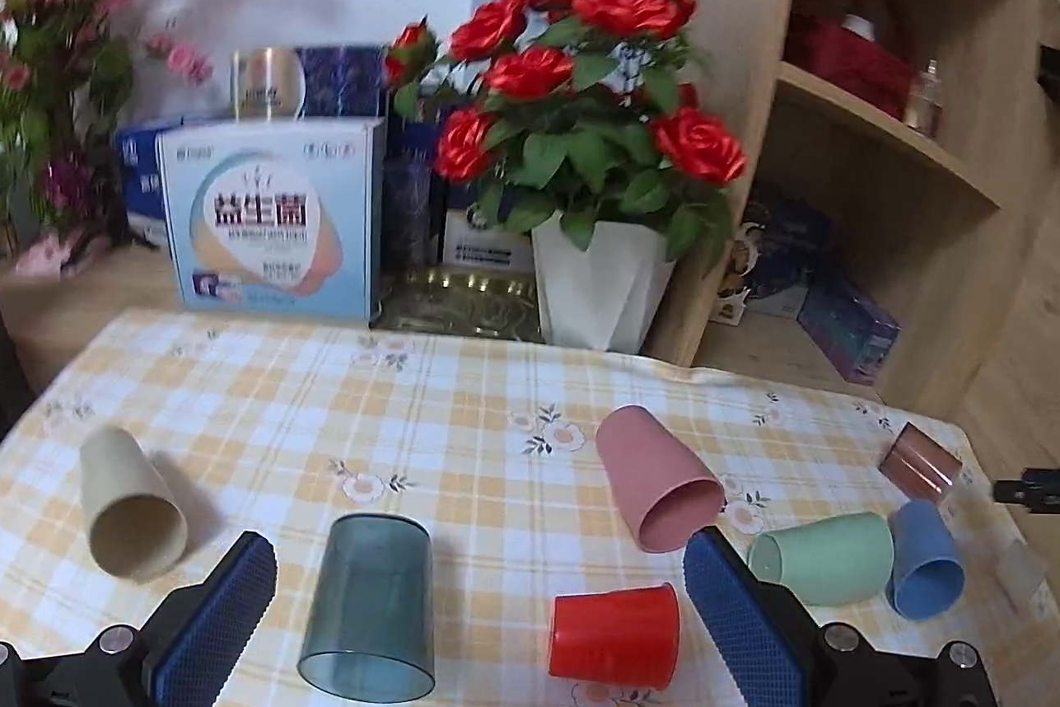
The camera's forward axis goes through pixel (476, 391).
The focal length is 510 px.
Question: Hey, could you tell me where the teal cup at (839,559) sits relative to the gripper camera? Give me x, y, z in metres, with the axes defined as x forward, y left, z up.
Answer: (0.271, -0.251, -0.119)

